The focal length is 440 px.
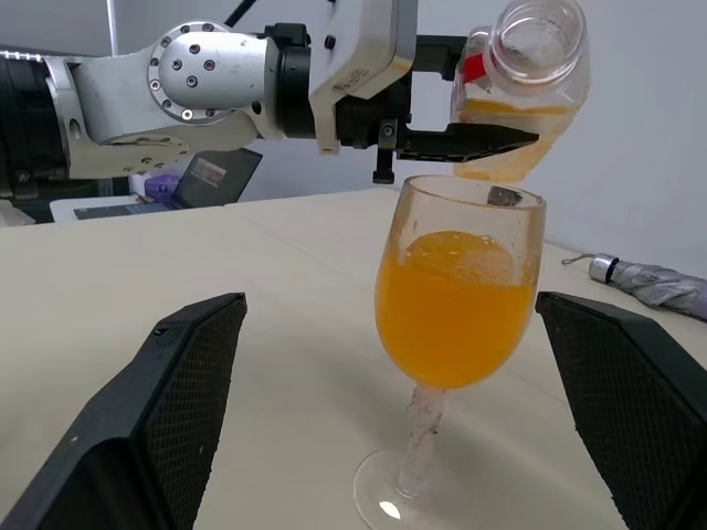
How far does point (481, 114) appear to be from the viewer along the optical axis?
211 mm

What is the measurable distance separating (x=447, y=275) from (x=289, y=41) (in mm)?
160

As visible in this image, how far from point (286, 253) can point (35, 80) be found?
14.59 inches

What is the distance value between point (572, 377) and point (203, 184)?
1124mm

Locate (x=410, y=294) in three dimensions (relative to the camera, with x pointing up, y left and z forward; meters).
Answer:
(-0.011, -0.025, 0.178)

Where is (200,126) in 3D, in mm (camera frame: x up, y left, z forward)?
(75, 80, 232)

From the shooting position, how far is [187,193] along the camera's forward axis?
3.728 ft

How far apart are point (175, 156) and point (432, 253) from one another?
172mm

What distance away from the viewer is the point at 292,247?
58.9cm

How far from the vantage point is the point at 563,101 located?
0.192 m

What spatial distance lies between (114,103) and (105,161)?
33 mm

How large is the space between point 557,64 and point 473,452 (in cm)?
22.4

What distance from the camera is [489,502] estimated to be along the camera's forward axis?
0.242 meters

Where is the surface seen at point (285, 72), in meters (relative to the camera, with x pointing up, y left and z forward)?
(0.103, 0.034, 0.229)

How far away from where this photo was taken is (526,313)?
0.181m

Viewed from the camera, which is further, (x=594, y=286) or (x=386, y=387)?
(x=594, y=286)

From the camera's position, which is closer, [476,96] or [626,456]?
[626,456]

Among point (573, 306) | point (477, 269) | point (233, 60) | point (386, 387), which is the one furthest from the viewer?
point (386, 387)

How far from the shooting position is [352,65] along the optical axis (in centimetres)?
16.9

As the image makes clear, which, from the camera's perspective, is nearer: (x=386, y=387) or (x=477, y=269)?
(x=477, y=269)

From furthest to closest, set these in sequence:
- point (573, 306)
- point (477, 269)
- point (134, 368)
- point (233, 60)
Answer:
1. point (233, 60)
2. point (477, 269)
3. point (573, 306)
4. point (134, 368)

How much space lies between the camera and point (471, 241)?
0.537ft

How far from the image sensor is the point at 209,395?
78 millimetres
